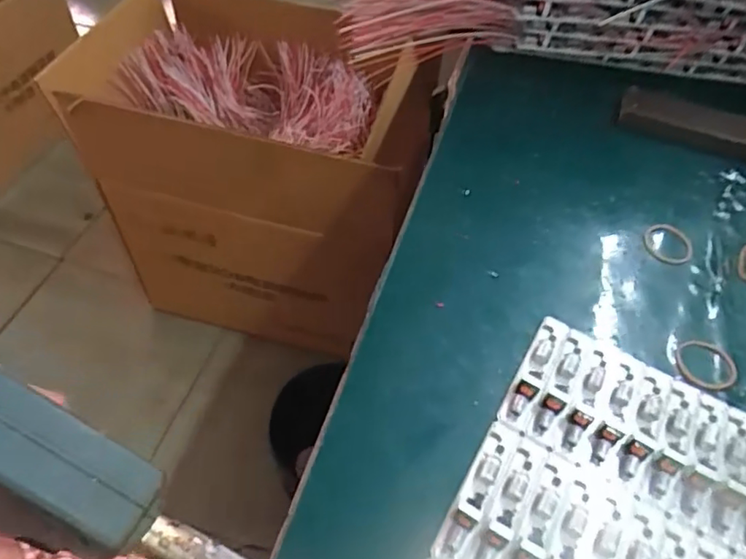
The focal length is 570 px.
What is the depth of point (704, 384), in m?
0.315
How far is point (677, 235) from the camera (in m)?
0.372
